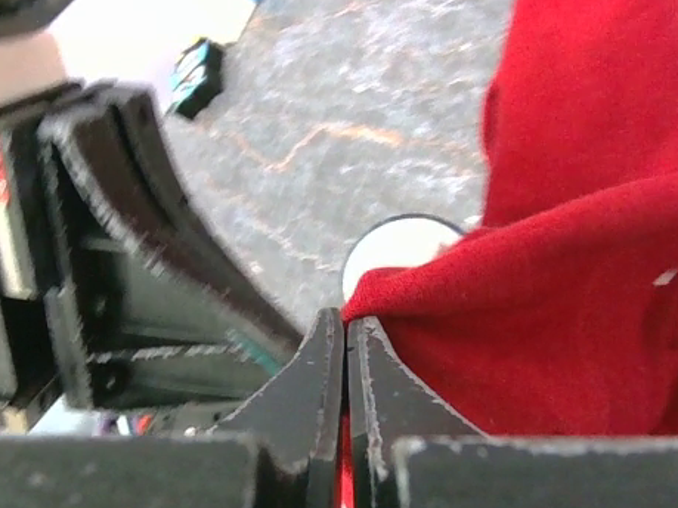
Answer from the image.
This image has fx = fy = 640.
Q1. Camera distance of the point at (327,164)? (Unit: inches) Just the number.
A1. 16.0

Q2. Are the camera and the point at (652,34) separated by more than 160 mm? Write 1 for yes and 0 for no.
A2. 1

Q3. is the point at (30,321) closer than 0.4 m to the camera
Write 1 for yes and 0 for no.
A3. 1

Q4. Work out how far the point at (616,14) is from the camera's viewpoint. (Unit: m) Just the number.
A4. 0.255

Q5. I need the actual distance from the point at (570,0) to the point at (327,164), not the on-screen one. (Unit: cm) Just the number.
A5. 18.0

